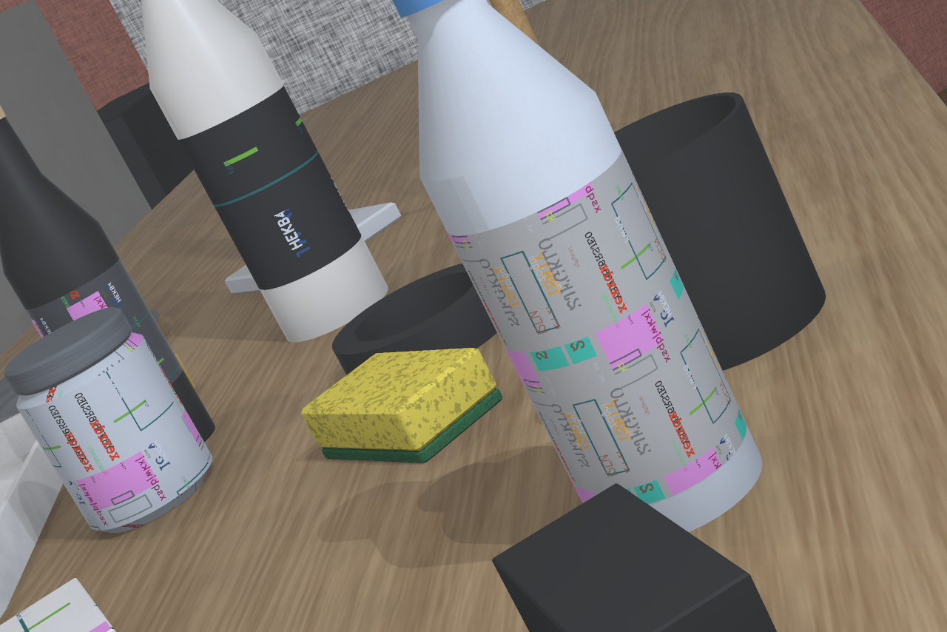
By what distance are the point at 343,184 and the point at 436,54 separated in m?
0.957

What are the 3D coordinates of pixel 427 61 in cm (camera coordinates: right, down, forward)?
(-1.5, -8.3, 49.2)

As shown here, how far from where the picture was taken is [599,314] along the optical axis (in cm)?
49.6

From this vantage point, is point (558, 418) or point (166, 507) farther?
point (166, 507)

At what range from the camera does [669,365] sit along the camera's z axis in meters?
0.507

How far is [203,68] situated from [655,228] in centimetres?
48.3

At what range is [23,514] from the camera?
2.799 feet

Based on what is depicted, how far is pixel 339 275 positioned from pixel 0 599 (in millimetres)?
304

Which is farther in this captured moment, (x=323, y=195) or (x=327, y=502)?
(x=323, y=195)

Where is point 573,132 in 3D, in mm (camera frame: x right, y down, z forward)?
(32, -59, 485)

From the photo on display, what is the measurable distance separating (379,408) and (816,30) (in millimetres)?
577

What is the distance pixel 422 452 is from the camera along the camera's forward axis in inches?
27.14

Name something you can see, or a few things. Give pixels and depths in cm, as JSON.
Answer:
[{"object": "sponge", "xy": [402, 405], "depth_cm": 68.5}]

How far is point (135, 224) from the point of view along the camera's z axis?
2.113 meters

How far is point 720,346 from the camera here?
0.628m

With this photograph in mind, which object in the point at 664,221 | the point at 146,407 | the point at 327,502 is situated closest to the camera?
the point at 664,221

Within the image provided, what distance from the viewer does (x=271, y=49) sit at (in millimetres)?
2060

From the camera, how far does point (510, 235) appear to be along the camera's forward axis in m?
0.489
